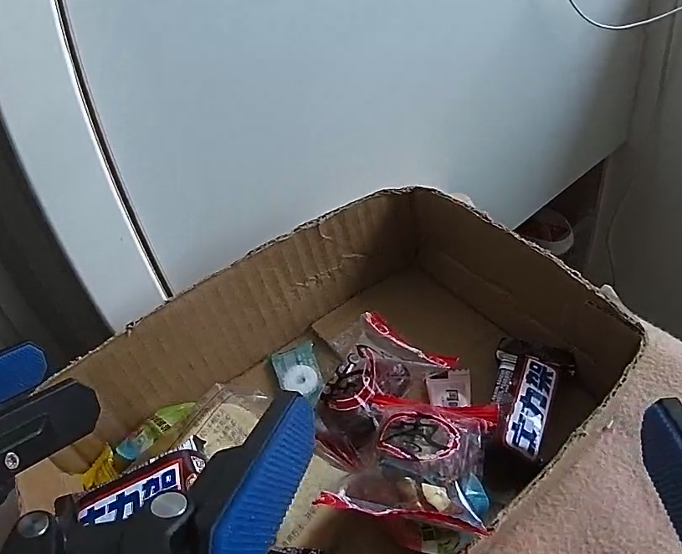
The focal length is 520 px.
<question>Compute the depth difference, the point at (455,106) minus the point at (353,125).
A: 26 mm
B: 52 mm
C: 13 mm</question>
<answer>B</answer>
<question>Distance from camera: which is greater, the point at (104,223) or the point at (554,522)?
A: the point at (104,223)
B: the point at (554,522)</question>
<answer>A</answer>
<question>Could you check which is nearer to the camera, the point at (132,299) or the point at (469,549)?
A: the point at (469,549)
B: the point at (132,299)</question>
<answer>A</answer>
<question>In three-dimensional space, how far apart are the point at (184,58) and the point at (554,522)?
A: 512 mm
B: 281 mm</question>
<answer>B</answer>
